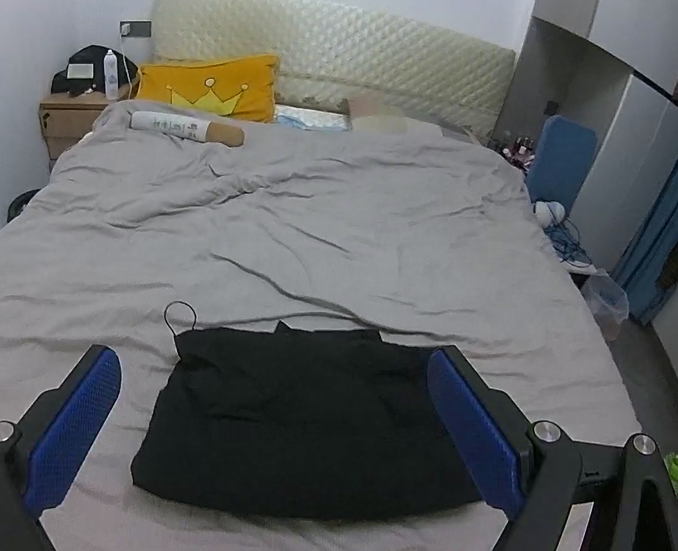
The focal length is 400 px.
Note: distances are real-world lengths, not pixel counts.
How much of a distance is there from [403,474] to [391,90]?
1.662 metres

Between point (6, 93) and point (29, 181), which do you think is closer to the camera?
point (6, 93)

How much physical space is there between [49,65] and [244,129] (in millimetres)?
1027

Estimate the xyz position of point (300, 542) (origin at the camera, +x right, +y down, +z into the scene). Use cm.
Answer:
(-4.1, 42.0, 51.4)

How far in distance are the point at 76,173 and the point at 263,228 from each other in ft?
2.096

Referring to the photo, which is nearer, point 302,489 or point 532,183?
point 302,489

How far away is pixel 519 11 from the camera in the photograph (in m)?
1.522

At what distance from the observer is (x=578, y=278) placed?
1.576 m

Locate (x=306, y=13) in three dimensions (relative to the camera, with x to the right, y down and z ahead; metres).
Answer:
(-0.102, -1.143, 1.458)

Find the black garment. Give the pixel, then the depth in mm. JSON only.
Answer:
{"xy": [307, 428], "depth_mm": 526}

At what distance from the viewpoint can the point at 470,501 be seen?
55.5cm

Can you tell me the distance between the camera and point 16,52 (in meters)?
0.986

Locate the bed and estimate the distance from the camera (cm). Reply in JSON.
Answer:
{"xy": [281, 242], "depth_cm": 101.0}

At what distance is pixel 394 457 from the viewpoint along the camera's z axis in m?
0.534

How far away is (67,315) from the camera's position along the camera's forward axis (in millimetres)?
659

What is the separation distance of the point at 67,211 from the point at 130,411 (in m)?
0.636

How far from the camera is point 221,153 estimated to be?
1233mm

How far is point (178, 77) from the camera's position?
146.2 cm

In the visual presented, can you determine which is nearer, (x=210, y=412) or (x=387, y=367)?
(x=210, y=412)
